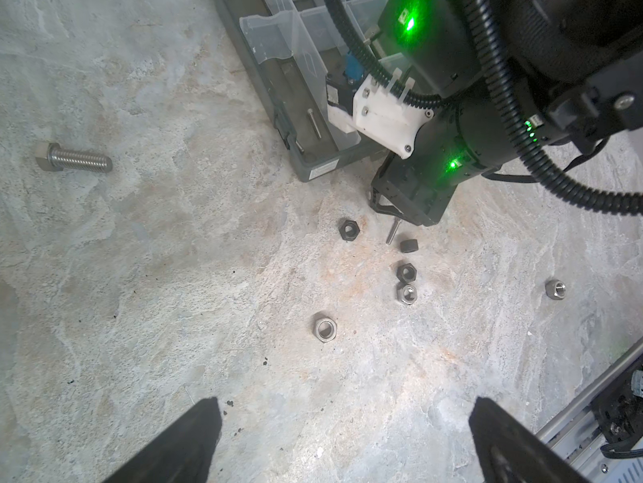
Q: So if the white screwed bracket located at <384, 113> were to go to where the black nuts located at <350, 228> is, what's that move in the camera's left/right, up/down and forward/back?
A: 1.0 inches to the left, 2.9 inches down, 4.3 inches forward
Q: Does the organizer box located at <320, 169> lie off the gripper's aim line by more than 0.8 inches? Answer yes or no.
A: yes
